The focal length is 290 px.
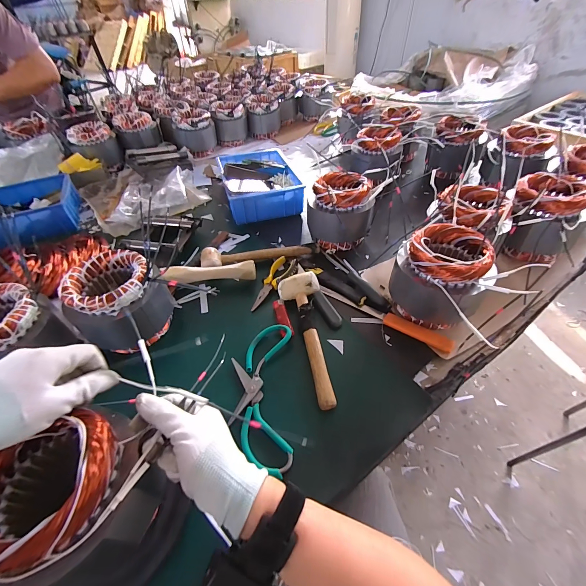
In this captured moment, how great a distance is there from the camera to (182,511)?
35.2cm

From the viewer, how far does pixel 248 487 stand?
265mm

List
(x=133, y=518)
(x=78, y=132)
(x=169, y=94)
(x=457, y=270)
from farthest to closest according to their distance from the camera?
(x=169, y=94) > (x=78, y=132) > (x=457, y=270) > (x=133, y=518)

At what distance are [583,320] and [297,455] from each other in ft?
6.394

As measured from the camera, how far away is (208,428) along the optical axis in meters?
0.297

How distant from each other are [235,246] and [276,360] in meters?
0.346

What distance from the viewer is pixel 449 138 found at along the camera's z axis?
86.5cm

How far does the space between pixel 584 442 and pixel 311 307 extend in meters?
1.307

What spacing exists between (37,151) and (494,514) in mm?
1850

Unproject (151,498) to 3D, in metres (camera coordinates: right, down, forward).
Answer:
(-0.151, 0.219, 0.312)

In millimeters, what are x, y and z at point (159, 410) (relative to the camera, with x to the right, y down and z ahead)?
(-134, 117, 292)

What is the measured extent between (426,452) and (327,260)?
875 mm

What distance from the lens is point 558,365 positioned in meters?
1.319

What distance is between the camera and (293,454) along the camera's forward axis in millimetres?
383

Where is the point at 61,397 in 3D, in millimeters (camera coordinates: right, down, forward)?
(-218, 99, 275)

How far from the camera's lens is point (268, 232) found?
779 mm

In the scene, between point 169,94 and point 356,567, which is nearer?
point 356,567

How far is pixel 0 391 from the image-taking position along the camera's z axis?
0.247 meters

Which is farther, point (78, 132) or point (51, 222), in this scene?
point (78, 132)

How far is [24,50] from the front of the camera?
1.064 m

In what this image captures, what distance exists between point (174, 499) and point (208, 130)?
1151 millimetres

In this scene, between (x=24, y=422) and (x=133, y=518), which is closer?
(x=24, y=422)

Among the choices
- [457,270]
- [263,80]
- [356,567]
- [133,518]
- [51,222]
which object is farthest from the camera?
[263,80]
